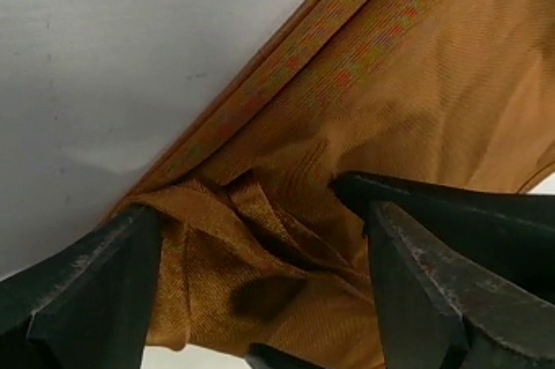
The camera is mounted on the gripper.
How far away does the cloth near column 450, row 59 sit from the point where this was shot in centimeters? The depth is 20.5 cm.
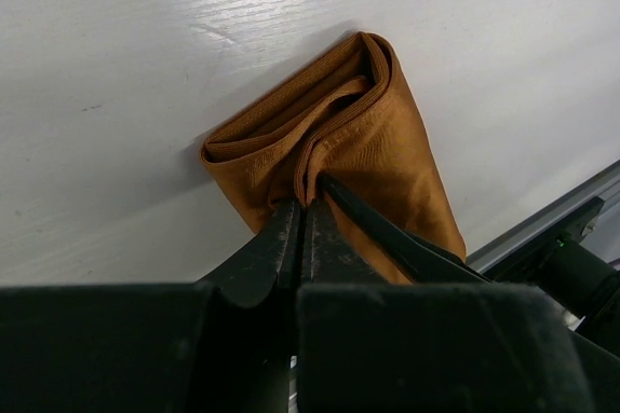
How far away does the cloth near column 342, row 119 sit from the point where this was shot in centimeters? The depth is 15.2 cm.
